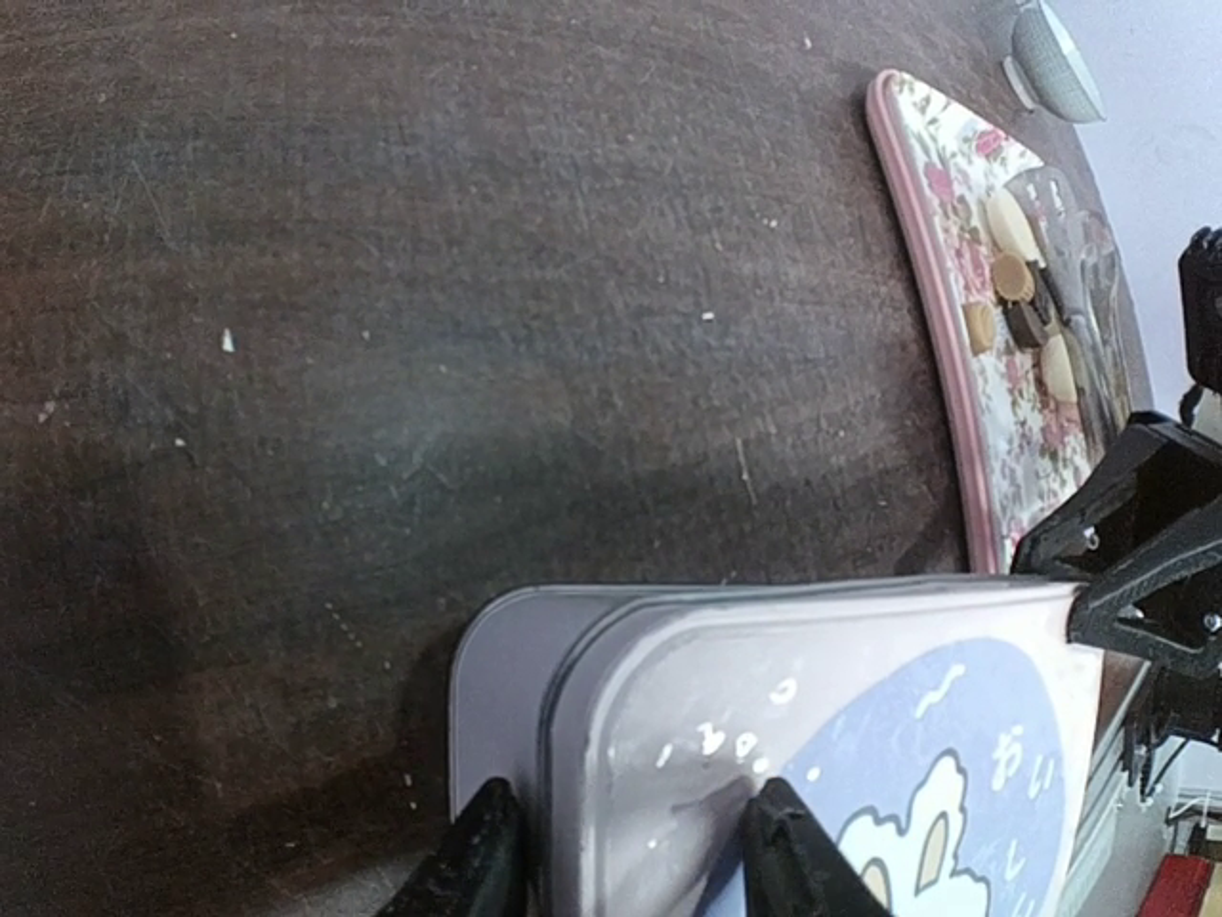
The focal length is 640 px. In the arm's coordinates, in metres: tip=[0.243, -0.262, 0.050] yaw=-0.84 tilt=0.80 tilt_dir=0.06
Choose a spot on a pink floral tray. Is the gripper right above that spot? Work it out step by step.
Pink floral tray: pixel (1020, 444)
Where the gripper would land: (634, 811)
Gap right in the picture ~ 0.236 m
Gap up in the picture ~ 0.097 m
Picture right, in the arm's axes = (cos(yaw), sin(yaw)) = (cos(-0.84), sin(-0.84)) = (0.667, -0.745)
Picture up, in the arm's axes = (-sin(yaw), cos(yaw)) = (0.745, 0.667)
Move = gap right * picture right + gap up * picture up = 0.236 * (0.667, -0.745) + 0.097 * (0.745, 0.667) = (0.230, -0.111) m
Target = tip + move = (0.243, -0.262) + (0.230, -0.111) = (0.473, -0.373) m
Distance to move = sqrt(0.230**2 + (-0.111)**2) = 0.255 m
Lined up (within 0.02 m)? 0.255 >= 0.02, so no
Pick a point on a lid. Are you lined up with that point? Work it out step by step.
Lid: pixel (898, 698)
Where the gripper would land: (634, 811)
Gap right in the picture ~ 0.050 m
Gap up in the picture ~ 0.013 m
Picture right, in the arm's axes = (cos(yaw), sin(yaw)) = (cos(-0.84), sin(-0.84)) = (0.667, -0.745)
Picture up, in the arm's axes = (-sin(yaw), cos(yaw)) = (0.745, 0.667)
Move = gap right * picture right + gap up * picture up = 0.050 * (0.667, -0.745) + 0.013 * (0.745, 0.667) = (0.043, -0.029) m
Target = tip + move = (0.243, -0.262) + (0.043, -0.029) = (0.286, -0.291) m
Distance to move = sqrt(0.043**2 + (-0.029)**2) = 0.052 m
Lined up (within 0.02 m)? 0.052 >= 0.02, so no
